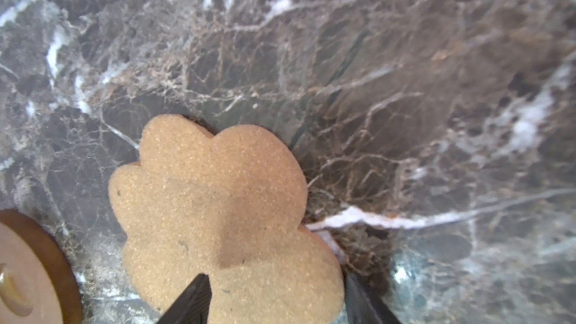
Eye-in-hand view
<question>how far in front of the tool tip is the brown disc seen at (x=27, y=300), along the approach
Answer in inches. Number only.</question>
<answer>1.5</answer>
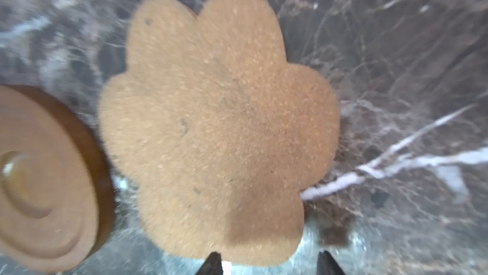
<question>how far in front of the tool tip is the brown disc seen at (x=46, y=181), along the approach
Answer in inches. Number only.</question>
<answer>1.5</answer>
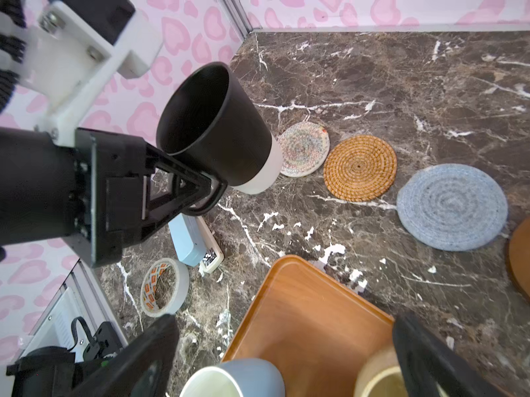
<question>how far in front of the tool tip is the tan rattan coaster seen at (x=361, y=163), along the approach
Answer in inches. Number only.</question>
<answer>10.3</answer>
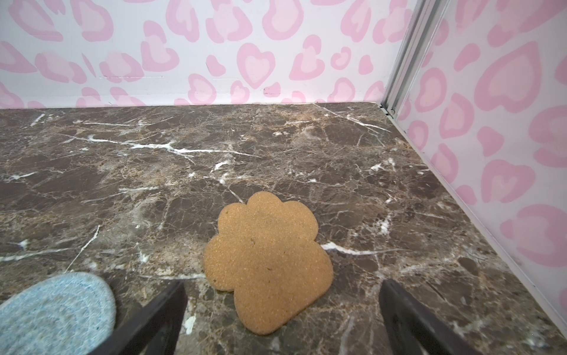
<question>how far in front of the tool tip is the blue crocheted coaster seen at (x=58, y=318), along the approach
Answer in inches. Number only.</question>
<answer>1.2</answer>
